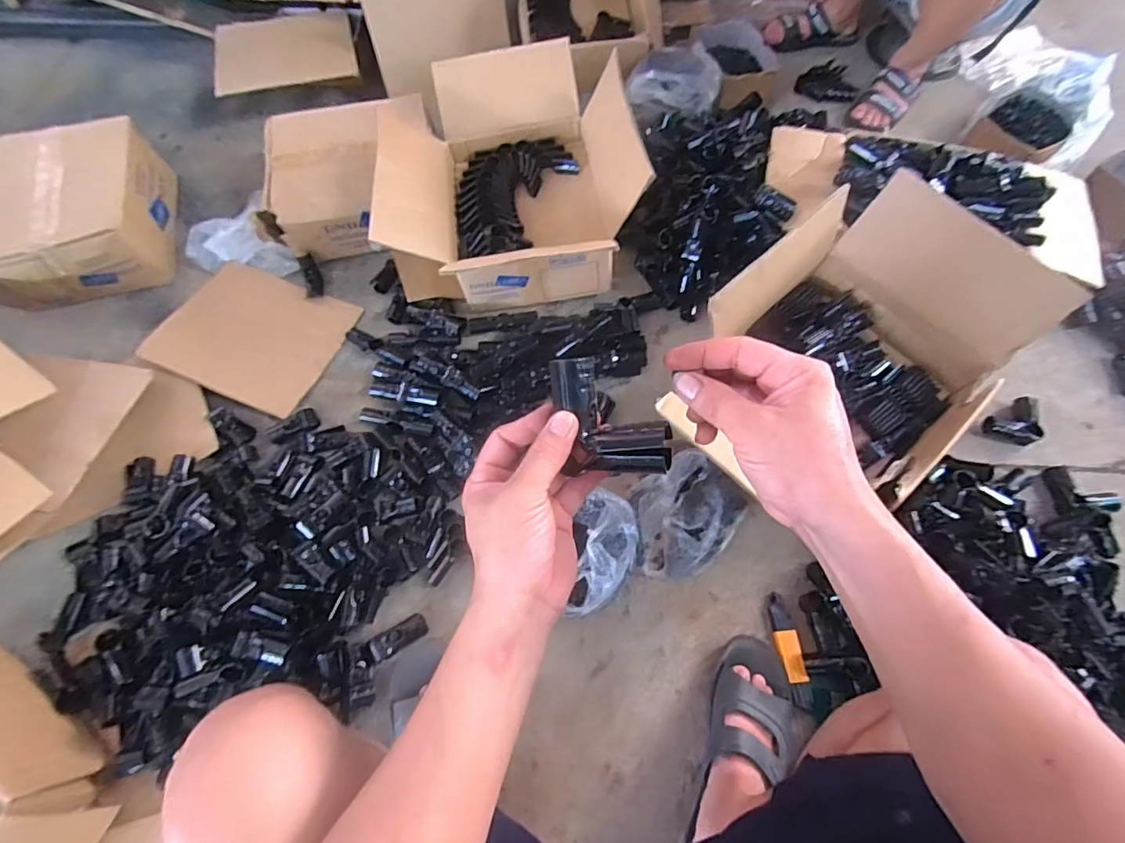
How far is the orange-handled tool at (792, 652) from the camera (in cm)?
73.7
